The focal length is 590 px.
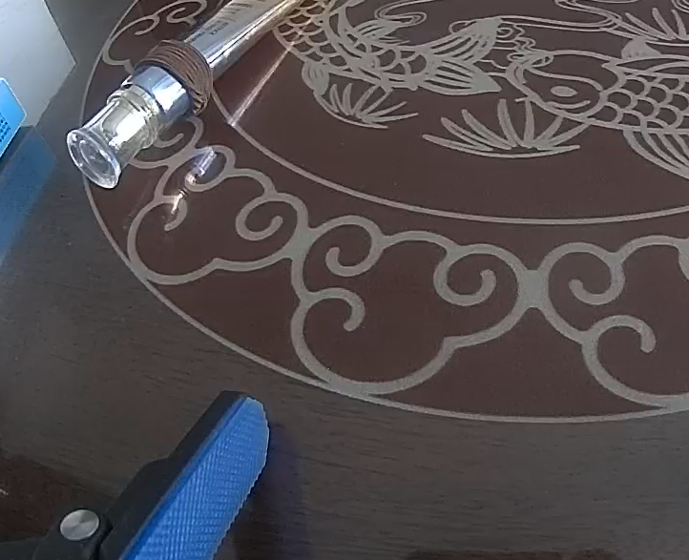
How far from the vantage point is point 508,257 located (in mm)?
134

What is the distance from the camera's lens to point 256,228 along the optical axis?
15.7cm

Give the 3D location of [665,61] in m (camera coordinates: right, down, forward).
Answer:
(0.099, -0.070, 0.157)

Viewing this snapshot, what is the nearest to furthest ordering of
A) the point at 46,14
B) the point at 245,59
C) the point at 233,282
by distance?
the point at 233,282 < the point at 245,59 < the point at 46,14

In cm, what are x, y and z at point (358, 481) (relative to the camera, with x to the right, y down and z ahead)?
(0.1, 4.1, 11.6)

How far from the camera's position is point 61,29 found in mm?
260

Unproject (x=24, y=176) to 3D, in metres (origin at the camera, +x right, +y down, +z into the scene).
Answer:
(-0.125, -0.035, 0.199)

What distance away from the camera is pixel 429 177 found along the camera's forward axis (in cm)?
15.2

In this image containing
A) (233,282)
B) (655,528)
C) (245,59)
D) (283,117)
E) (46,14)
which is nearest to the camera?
(655,528)

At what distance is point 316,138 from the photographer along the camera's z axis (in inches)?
6.69

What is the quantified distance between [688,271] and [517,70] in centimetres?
8.4

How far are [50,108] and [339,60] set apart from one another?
128 millimetres

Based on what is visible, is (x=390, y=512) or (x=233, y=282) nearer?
(x=390, y=512)

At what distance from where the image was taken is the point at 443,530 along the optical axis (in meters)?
0.107

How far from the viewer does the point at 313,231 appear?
5.97 inches

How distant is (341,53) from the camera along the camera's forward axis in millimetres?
190

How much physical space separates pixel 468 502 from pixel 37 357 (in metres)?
0.123

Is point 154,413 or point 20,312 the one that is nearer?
point 154,413

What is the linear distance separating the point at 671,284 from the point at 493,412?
0.051 meters

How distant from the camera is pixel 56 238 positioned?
17.5 centimetres

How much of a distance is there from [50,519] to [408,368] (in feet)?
0.328

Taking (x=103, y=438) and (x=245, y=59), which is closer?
(x=103, y=438)

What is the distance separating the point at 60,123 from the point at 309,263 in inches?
5.36
